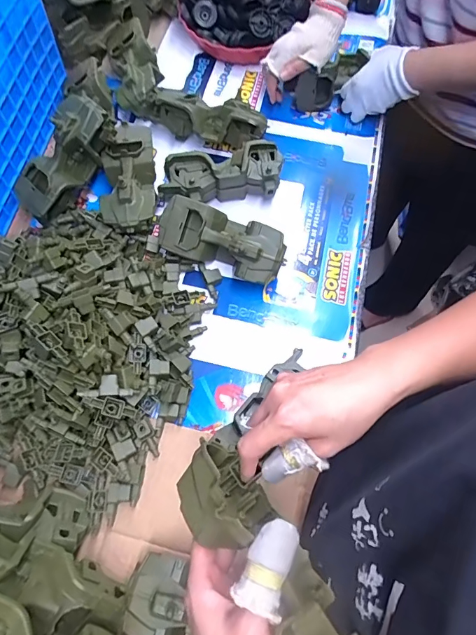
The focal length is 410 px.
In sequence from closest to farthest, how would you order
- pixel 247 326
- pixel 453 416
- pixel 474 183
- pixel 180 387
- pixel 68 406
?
1. pixel 453 416
2. pixel 68 406
3. pixel 180 387
4. pixel 247 326
5. pixel 474 183

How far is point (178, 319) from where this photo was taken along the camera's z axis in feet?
1.804

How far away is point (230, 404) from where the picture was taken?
0.534 metres

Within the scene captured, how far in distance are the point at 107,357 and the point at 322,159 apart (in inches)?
18.99

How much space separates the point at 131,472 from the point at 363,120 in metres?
0.658

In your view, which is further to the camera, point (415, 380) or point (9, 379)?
point (9, 379)

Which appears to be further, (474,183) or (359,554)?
(474,183)

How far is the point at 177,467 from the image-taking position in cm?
49.9

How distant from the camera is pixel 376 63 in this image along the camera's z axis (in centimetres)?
62.8

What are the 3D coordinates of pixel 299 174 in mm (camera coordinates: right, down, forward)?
(102, -236, 680)

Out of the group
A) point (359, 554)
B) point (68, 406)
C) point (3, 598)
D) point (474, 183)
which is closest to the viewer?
point (359, 554)

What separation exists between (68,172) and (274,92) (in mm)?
355

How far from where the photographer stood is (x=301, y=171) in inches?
26.78

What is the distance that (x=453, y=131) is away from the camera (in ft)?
2.220

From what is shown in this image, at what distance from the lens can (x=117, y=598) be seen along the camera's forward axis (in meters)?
0.399

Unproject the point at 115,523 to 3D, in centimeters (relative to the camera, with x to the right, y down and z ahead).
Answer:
(-14.3, 24.0, 47.6)

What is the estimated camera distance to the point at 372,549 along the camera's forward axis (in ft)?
0.892

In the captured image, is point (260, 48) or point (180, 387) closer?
point (180, 387)

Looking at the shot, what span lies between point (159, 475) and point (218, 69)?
2.391 ft

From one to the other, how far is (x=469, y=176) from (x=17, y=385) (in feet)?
3.829

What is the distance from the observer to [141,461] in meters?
0.488

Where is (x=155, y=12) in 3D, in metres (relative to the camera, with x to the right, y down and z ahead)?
(-0.159, -0.584, 0.787)

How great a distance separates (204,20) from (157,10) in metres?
0.110
